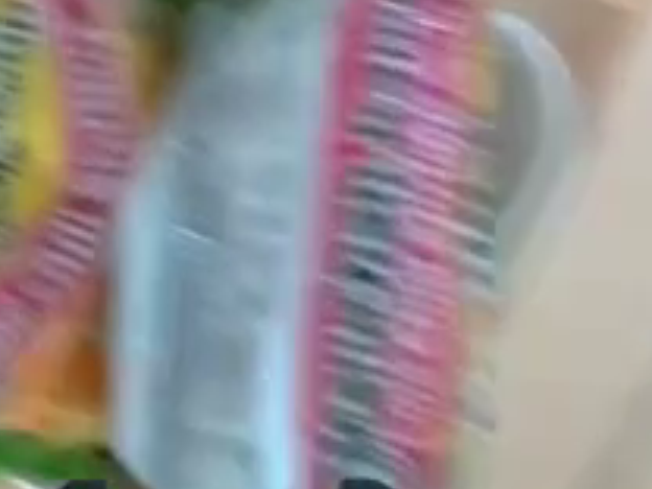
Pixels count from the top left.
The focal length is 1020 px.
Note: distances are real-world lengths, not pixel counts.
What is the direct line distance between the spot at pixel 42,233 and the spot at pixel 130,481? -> About 2.5 inches.
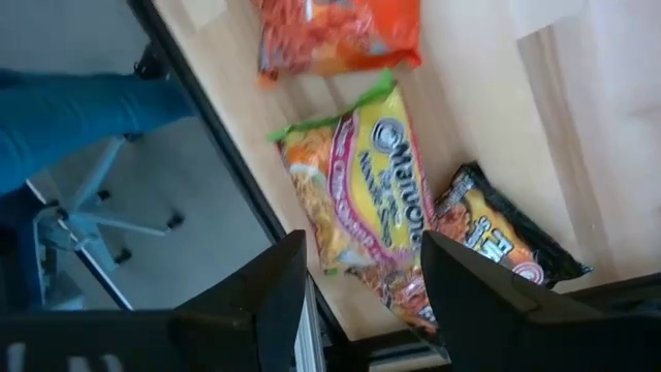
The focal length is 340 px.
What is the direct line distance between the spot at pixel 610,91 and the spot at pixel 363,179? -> About 7.1 inches.
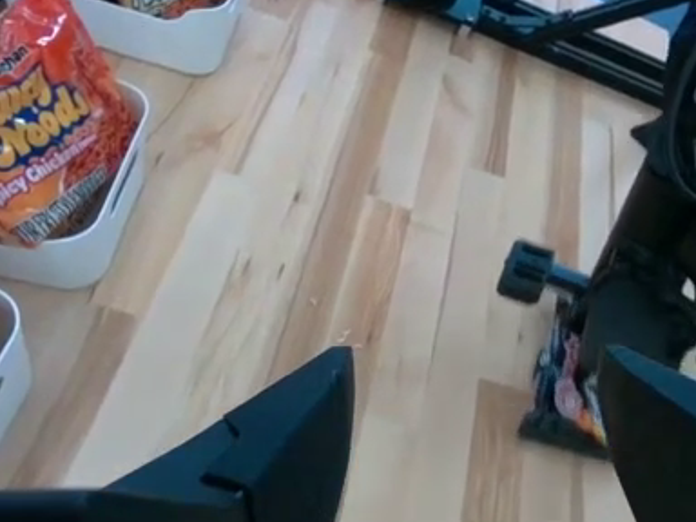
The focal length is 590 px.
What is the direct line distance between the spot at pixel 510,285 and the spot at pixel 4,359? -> About 12.7 inches.
